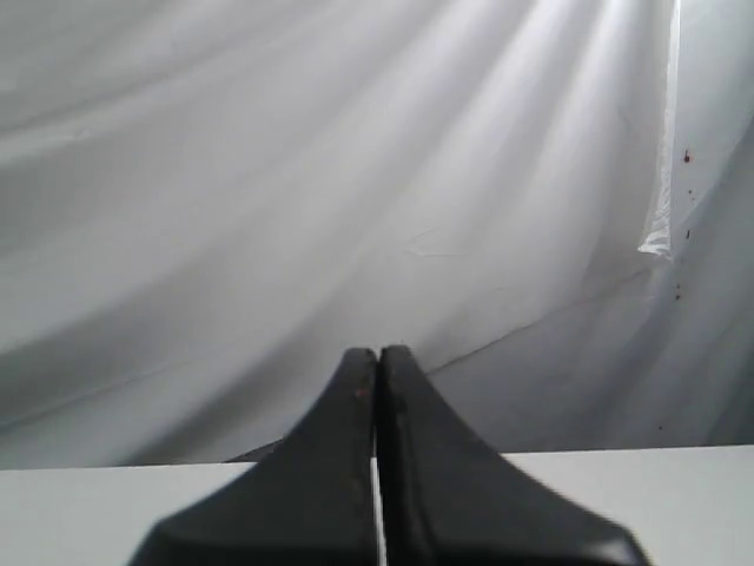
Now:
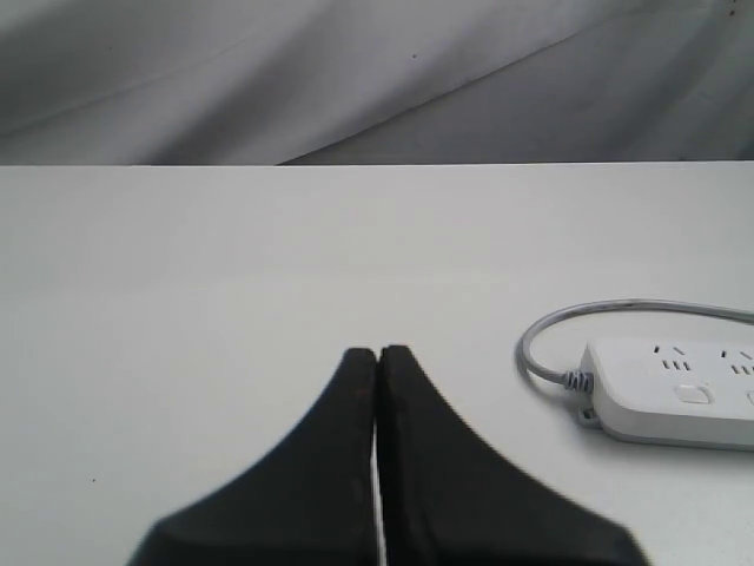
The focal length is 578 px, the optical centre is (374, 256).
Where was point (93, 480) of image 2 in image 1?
out of view
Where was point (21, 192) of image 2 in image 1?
[30, 508]
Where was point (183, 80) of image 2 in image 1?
[192, 371]
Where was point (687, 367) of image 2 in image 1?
out of view
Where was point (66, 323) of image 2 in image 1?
out of view
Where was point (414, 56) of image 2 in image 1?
[401, 341]
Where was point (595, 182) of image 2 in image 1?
[576, 477]
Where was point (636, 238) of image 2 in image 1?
hidden
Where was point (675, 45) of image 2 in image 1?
[633, 325]
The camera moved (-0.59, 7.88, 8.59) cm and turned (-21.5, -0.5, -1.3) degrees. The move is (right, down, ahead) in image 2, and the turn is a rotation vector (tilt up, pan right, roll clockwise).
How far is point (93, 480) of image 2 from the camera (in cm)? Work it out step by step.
In image 1: out of view, so can't triangulate
Depth ≈ 30.9 cm
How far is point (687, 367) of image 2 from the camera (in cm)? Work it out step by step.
In image 1: out of view, so can't triangulate
Depth ≈ 35.1 cm
